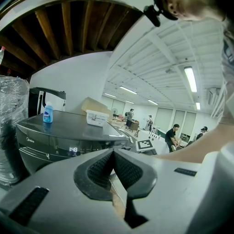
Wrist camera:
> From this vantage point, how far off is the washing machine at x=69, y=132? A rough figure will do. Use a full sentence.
The range from the camera to the washing machine at x=69, y=132 is 10 in.
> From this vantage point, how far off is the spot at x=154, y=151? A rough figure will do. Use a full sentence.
The range from the camera to the spot at x=154, y=151 is 8 in.
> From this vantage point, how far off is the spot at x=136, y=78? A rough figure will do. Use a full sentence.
The range from the camera to the spot at x=136, y=78 is 102 in.
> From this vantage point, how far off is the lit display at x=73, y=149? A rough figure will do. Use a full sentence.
The range from the camera to the lit display at x=73, y=149 is 9 in.
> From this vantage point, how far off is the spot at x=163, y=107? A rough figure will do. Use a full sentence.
The range from the camera to the spot at x=163, y=107 is 190 in.
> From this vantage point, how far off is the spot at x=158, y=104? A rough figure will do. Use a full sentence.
The range from the camera to the spot at x=158, y=104 is 186 in.
